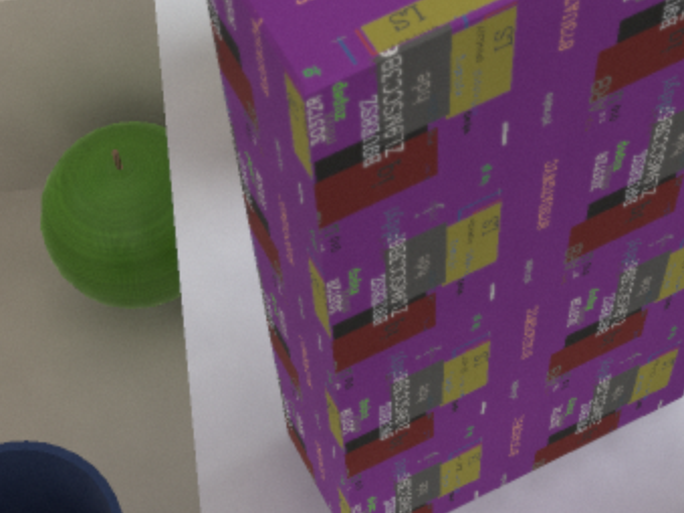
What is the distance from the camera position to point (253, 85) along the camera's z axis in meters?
0.242

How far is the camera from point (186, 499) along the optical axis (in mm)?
567

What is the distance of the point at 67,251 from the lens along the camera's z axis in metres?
0.566

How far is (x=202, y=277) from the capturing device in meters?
0.423

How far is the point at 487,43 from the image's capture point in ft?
0.739

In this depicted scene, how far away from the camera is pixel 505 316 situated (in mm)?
306

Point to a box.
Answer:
[519, 104]
